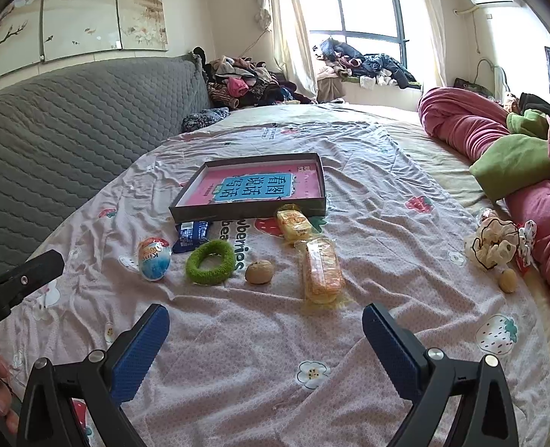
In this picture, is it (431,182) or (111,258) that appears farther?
(431,182)

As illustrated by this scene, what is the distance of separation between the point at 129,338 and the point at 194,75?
1.908 m

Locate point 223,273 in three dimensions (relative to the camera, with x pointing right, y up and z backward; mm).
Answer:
(-65, -63, -284)

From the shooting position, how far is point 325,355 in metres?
0.197

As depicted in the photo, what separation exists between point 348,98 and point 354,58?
1.893ft

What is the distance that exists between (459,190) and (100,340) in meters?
0.762

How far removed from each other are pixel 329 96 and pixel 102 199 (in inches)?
102.84

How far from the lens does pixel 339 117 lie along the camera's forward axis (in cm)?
112.3

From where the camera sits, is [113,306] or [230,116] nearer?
[113,306]

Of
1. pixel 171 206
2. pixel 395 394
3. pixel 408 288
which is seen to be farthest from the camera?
pixel 171 206

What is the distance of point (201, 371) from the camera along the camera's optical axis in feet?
0.608

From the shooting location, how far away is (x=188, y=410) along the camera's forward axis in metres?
0.150

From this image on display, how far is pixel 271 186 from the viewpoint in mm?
507

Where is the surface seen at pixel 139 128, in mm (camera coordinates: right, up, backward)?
(-656, 479, -934)

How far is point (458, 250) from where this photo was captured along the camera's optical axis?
0.918ft

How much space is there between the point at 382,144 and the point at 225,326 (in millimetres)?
711

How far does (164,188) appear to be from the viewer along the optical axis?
0.583 m

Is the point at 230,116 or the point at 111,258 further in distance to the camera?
the point at 230,116

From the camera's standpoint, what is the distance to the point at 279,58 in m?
2.150

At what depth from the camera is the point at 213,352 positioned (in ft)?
0.665

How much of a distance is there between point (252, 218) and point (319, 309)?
0.229 meters

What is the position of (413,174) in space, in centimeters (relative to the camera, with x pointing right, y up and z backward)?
(34.8, 12.7, -50.3)

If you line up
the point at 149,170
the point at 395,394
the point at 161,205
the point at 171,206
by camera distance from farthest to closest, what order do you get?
1. the point at 149,170
2. the point at 161,205
3. the point at 171,206
4. the point at 395,394
